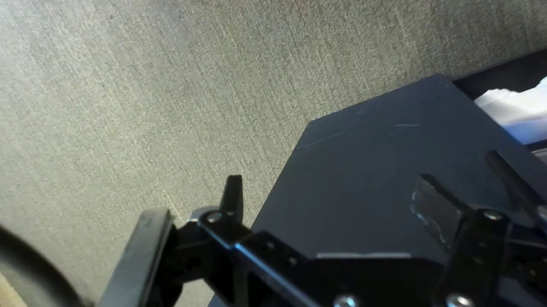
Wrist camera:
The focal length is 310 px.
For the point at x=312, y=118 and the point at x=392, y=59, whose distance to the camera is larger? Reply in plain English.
When the point at x=312, y=118 and the point at x=392, y=59 are compared by camera distance, the farther is the point at x=312, y=118.
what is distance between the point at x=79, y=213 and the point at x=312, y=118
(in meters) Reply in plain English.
The straight-line distance between the point at x=79, y=213 and the point at x=312, y=118 is 1.150 meters.
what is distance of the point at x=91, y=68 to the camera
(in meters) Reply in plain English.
The camera is separated from the point at x=91, y=68 by 1.075 meters.
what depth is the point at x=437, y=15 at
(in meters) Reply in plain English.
The point at x=437, y=15 appears at a camera distance of 0.727 meters.
